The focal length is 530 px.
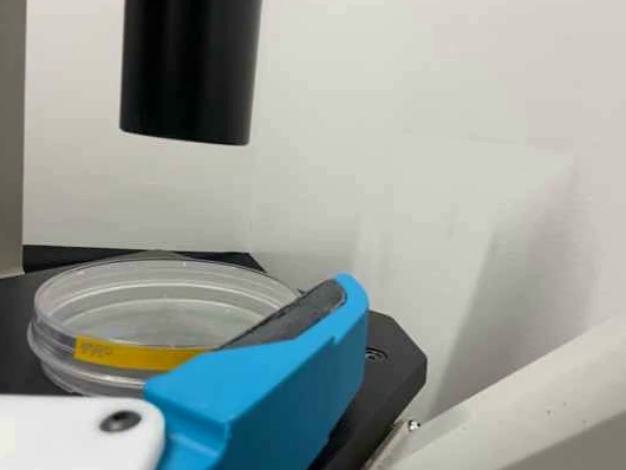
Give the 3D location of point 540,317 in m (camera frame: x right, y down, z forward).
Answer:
(0.154, 0.056, 0.362)

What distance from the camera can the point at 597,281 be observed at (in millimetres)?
325

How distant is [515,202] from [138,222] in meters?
0.531

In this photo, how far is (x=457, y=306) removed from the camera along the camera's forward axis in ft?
1.418

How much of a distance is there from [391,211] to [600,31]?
23.6 centimetres

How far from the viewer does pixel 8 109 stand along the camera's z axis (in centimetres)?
27.0

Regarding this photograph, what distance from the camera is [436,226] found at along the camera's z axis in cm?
45.4

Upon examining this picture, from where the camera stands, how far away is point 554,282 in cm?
35.2

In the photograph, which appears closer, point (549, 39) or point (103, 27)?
point (549, 39)

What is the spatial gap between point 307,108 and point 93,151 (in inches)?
11.33

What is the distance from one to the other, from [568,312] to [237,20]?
0.933 feet

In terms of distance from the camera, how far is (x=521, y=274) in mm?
376

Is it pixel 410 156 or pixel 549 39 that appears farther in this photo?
pixel 410 156

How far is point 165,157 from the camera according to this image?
29.00 inches

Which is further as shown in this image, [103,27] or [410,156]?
[103,27]

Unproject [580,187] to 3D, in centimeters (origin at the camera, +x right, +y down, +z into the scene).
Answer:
(16.7, -3.0, 33.3)

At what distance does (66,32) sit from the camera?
647mm

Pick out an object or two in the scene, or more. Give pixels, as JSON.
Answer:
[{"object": "dish", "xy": [165, 308]}]
